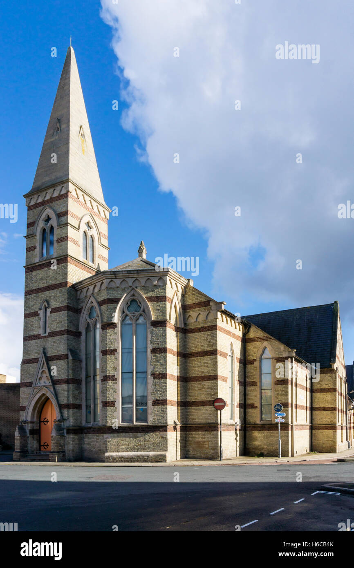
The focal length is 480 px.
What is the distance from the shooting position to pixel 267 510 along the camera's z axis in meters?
10.0

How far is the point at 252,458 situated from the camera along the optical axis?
84.8 ft

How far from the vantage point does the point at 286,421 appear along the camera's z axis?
1082 inches

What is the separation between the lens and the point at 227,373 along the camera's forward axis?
26.7m

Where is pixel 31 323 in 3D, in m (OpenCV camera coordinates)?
(-8.49, 2.28, 28.28)

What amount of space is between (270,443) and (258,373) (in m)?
4.05

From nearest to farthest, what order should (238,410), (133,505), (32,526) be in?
(32,526) < (133,505) < (238,410)

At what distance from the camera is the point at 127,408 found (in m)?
24.1

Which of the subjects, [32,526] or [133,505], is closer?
[32,526]

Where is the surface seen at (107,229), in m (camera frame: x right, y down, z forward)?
(-4.71, -3.66, 32.69)

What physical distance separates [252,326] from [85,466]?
522 inches

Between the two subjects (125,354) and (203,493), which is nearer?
(203,493)

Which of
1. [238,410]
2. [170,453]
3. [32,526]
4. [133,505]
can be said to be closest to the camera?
[32,526]

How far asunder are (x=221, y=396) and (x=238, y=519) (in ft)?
54.0

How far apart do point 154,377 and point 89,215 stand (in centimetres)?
1195

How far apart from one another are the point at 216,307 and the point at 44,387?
1047cm

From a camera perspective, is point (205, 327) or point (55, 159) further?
point (55, 159)

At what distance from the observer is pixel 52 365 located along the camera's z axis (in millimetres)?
26656

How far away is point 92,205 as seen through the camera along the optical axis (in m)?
31.1

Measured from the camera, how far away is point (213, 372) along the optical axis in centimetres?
2522

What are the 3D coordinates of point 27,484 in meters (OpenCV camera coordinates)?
(-4.68, 6.28, 15.12)

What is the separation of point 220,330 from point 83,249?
33.0 ft

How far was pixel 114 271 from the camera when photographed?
24875 mm
